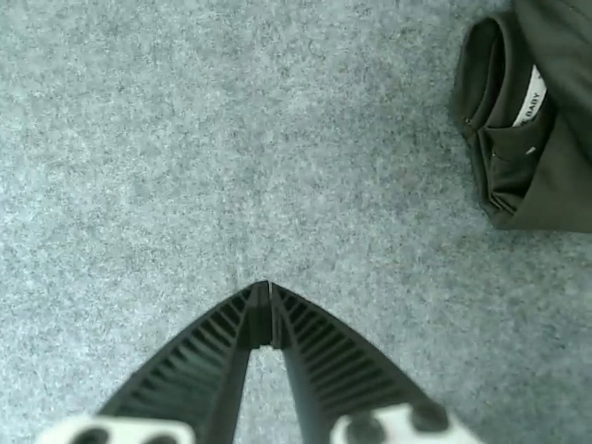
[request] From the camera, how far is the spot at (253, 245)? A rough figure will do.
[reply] The spot at (253, 245) sits about 25 cm away.
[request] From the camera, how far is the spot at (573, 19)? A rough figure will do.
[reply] The spot at (573, 19) sits about 17 cm away.
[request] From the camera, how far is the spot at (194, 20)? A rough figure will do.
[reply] The spot at (194, 20) sits about 25 cm away.
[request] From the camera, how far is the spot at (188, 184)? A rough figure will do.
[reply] The spot at (188, 184) sits about 25 cm away.
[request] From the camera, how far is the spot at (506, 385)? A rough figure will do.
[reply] The spot at (506, 385) sits about 24 cm away.
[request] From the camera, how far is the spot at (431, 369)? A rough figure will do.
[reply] The spot at (431, 369) sits about 24 cm away.
